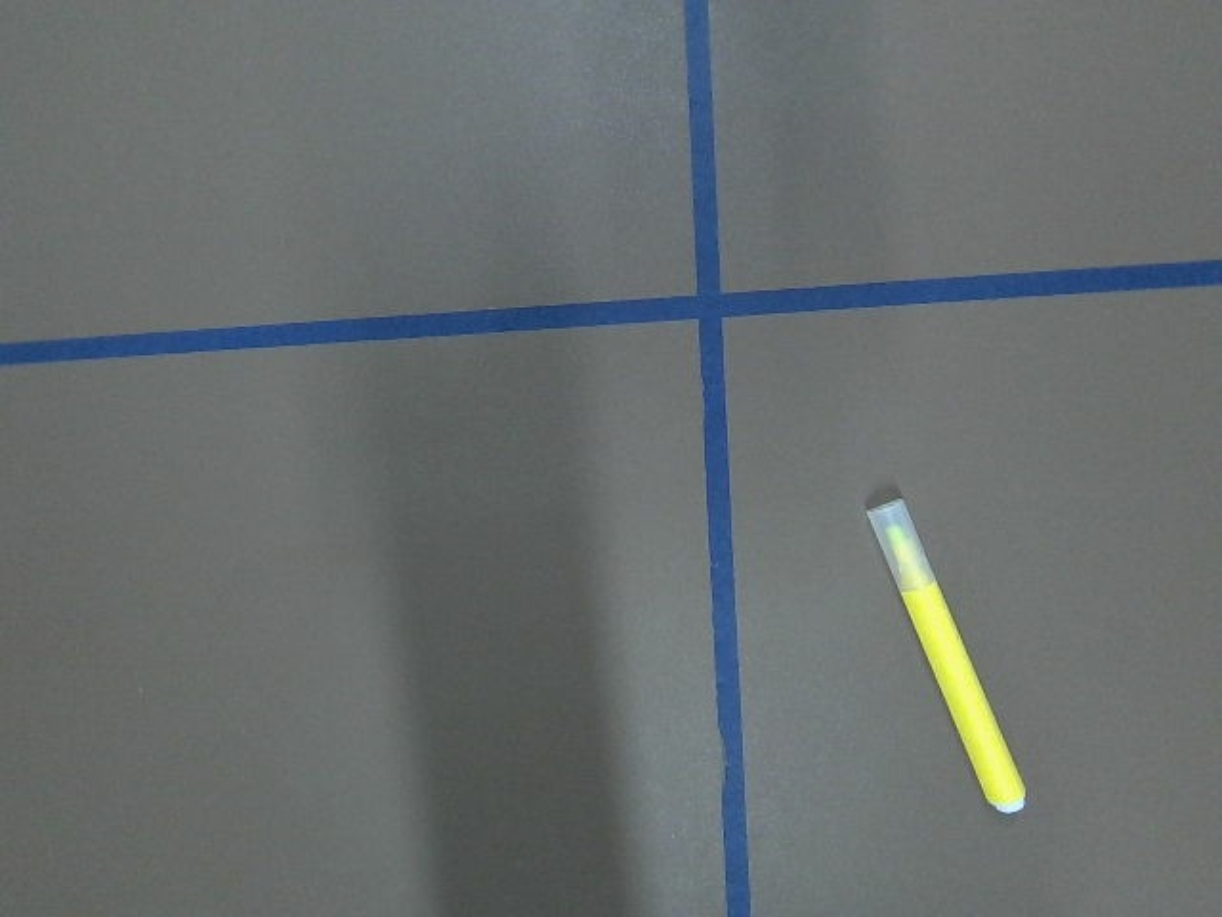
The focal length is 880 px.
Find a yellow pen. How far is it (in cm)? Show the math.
Pixel: (974, 717)
Edge pixels: (884, 505), (1013, 811)
Size in the image = √((1013 - 884)² + (811 - 505)²) = 332 px
Real size ≈ 13.5 cm
Distance = focal length · real size / size in the image = 880 · 13.5 / 332 = 35.8 cm
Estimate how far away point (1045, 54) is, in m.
0.36
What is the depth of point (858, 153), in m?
0.37
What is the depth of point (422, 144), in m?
0.38
